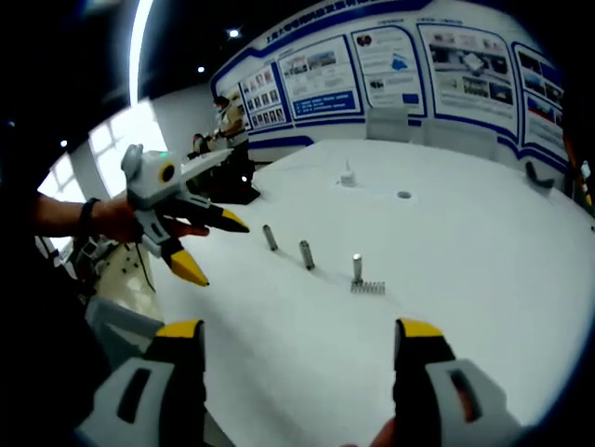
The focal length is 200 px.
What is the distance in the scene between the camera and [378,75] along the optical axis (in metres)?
1.45

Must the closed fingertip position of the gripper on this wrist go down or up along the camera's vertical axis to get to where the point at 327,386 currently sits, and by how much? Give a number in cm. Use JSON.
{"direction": "down", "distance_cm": 11.9}

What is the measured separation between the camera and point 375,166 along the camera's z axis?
64.6 cm

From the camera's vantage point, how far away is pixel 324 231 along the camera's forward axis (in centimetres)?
41.0

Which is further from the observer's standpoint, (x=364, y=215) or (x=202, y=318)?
(x=364, y=215)

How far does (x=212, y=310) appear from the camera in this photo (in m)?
0.30

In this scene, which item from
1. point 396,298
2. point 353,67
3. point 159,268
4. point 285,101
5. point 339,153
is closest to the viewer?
point 396,298

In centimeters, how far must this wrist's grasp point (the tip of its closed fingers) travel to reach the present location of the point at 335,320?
14.2

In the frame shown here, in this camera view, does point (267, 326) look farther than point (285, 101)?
No

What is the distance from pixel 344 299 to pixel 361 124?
2.31m

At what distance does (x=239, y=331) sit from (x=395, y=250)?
11.52 inches

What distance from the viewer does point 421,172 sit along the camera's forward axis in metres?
0.54

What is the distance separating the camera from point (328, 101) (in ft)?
6.81

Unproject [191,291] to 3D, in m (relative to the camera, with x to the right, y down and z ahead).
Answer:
(-0.226, 0.125, 0.348)

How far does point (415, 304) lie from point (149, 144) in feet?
15.39

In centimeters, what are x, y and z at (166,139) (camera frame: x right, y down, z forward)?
(-288.9, -197.9, 315.5)

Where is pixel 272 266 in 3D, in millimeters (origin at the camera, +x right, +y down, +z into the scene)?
(-52, 67, 360)

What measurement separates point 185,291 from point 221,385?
23.1 centimetres

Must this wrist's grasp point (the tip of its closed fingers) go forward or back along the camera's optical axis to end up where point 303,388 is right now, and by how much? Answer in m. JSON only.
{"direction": "forward", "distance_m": 0.050}

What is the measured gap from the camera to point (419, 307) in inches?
8.68

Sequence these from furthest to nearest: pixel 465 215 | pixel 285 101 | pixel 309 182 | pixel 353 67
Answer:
pixel 285 101
pixel 353 67
pixel 309 182
pixel 465 215

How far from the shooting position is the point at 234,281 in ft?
1.14

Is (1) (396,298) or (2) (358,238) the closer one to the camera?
(1) (396,298)

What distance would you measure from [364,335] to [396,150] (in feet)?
2.71

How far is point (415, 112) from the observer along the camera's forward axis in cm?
146.4

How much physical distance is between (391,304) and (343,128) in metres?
2.46

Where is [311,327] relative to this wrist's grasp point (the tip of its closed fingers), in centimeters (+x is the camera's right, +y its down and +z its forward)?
(1.2, 7.0, 12.0)
